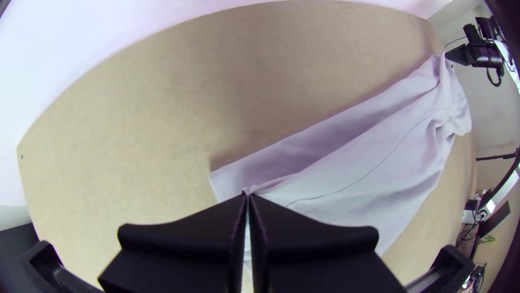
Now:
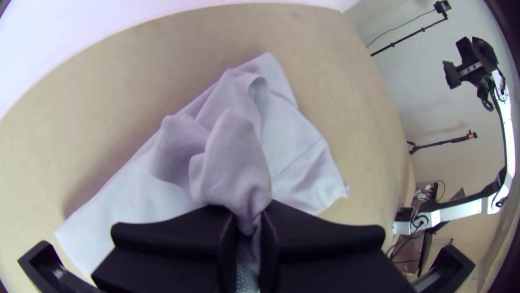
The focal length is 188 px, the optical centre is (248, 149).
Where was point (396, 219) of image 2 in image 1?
[465, 208]
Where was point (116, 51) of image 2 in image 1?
[335, 14]
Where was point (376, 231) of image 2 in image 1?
on the gripper
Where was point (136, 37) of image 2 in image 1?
[344, 10]
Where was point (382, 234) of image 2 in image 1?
on the gripper
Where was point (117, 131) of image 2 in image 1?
[359, 75]
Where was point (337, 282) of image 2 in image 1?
on the gripper
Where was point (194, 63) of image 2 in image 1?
[386, 46]
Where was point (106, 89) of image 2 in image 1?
[342, 40]
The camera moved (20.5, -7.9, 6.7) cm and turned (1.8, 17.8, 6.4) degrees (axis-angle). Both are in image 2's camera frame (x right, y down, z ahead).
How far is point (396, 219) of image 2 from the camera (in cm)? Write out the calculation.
In image 1: (465, 208)
Lens distortion: too large to triangulate
Depth ≈ 40.4 cm
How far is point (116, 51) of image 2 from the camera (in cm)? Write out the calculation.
In image 1: (335, 14)
Lens distortion: too large to triangulate
Depth ≈ 16.9 cm
